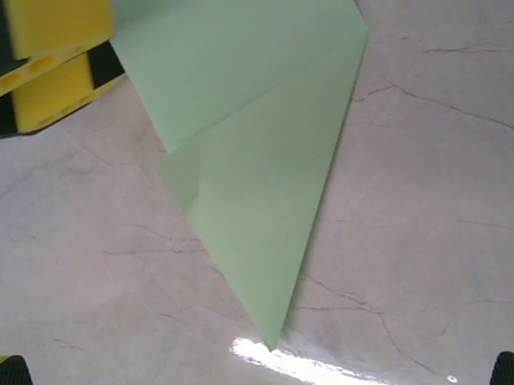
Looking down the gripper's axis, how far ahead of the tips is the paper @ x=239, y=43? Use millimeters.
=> 147 millimeters
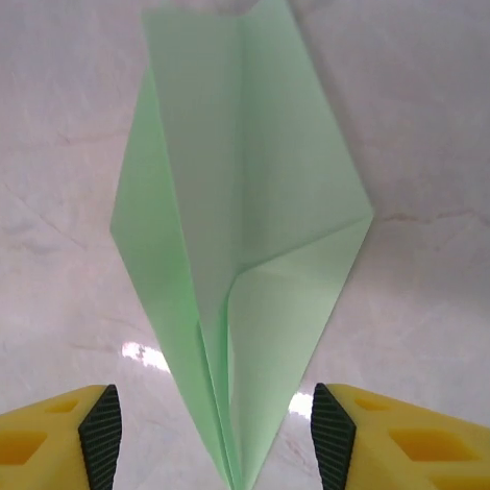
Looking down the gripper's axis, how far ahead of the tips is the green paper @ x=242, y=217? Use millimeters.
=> 87 millimeters
